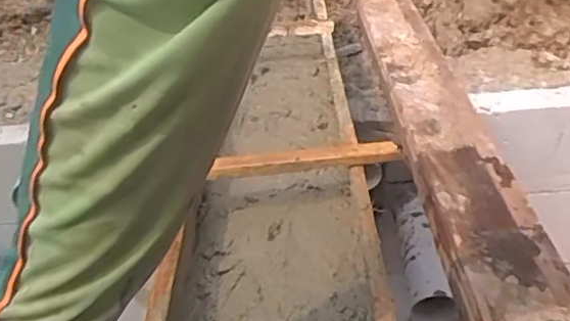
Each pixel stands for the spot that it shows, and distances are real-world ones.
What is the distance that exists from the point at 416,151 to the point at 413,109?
11.7cm

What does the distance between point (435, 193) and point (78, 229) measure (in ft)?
2.040

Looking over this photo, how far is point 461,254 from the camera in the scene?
742 millimetres

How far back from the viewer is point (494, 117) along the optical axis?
111.4cm

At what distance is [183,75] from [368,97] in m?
0.938

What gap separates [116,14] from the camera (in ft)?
0.883

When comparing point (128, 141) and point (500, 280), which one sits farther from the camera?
point (500, 280)

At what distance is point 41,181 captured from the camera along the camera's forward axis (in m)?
0.308

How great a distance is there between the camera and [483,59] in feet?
4.288

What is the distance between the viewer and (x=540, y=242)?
759 millimetres

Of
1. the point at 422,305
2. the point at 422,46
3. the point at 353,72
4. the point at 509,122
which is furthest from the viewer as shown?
the point at 353,72

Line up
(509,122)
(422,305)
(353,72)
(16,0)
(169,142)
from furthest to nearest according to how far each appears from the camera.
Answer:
(16,0) > (353,72) > (509,122) > (422,305) > (169,142)

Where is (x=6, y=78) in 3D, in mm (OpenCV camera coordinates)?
(-649, -191, 1402)

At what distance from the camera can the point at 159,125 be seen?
0.953ft

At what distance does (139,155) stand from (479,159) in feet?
2.311

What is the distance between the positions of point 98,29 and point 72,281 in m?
0.143

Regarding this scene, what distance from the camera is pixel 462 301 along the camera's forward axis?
700 mm

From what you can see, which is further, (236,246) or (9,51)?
(9,51)

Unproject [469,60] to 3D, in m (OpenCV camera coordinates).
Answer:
(0.394, -0.212, 1.308)

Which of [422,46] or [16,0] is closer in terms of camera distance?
[422,46]

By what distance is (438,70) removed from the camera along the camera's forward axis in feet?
3.782

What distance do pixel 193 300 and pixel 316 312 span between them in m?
0.135

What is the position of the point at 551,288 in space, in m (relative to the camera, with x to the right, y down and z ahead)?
(0.302, 0.146, 0.688)
